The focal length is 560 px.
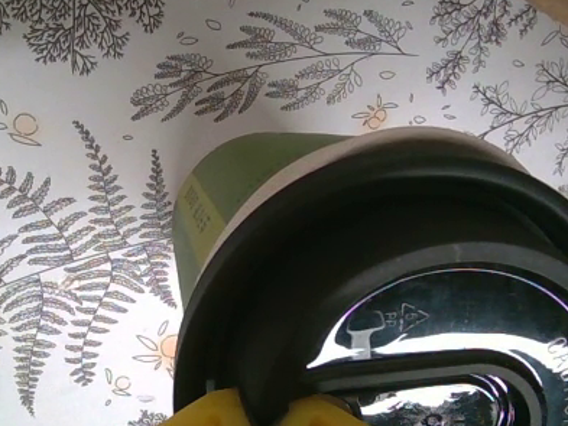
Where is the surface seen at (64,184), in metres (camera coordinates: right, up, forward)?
(-0.077, 0.010, 0.192)

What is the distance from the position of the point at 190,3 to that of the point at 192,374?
139 millimetres

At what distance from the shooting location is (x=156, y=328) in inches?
8.52

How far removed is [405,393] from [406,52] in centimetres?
15.9

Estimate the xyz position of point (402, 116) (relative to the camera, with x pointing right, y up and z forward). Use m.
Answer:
(0.047, 0.039, 0.229)

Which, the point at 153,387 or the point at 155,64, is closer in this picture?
the point at 155,64

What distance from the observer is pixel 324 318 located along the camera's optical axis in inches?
3.24

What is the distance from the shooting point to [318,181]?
92 millimetres

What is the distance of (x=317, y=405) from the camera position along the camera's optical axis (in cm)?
8.6

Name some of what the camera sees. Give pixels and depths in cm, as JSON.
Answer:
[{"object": "black lid", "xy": [466, 305], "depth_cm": 9.1}]

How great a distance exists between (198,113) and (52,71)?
0.051m

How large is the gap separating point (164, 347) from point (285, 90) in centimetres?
11.0

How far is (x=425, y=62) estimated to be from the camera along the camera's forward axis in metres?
0.226

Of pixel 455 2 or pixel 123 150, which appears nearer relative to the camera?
pixel 123 150

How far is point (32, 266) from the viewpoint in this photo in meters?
0.195

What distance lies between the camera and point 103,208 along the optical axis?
7.80 inches

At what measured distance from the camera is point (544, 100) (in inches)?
9.84

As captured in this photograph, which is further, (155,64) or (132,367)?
(132,367)
